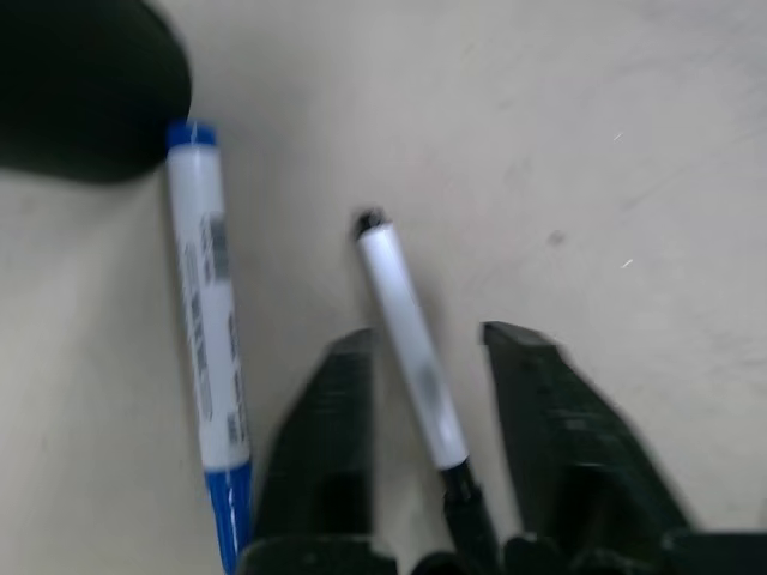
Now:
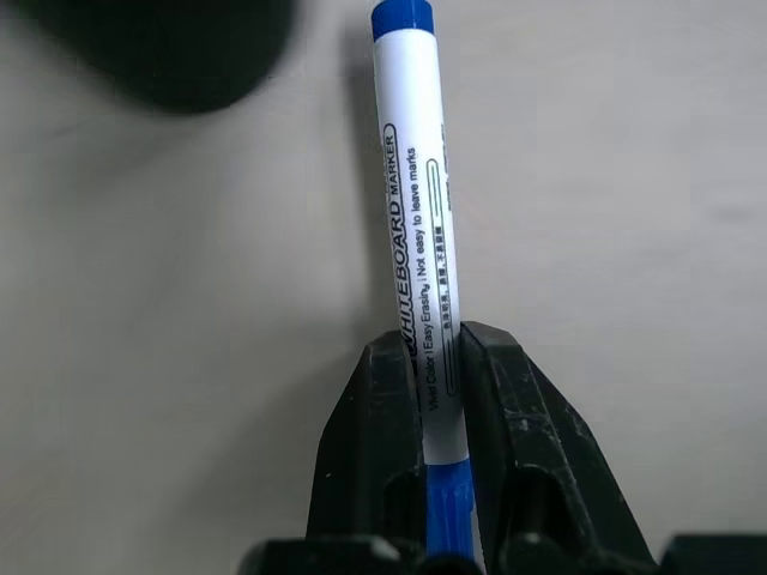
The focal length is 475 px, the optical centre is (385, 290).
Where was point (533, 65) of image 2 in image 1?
[413, 110]
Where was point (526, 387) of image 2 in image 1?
on the gripper
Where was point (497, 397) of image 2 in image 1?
on the gripper
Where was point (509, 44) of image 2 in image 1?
[391, 95]
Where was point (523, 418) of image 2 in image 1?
on the gripper
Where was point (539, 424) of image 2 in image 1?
on the gripper
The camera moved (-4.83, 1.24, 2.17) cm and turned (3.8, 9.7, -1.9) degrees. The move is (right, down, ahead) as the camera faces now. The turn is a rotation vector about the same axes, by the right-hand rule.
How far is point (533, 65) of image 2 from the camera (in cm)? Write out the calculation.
Same point in image 1: (413, 110)
Lens distortion: small
With the camera's turn undone = (413, 110) rotated by (-3.8, -9.7, 1.9) degrees = (338, 144)
Parallax in x = 338 - 533 = -195 px
Pixels from centre = 338 - 385 = -47 px
Depth = (focal length × move right - pixels from centre × move ahead) / parallax = (475 × (-4.83) - (-47) × 2.17) / (-195) = (-2294.25 - (-101.99)) / (-195) = -2192.26 / (-195) = 11.2 cm
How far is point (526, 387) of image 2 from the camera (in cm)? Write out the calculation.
Same point in image 1: it moves with the camera, so can't triangulate
Estimated depth ≈ 7.3 cm
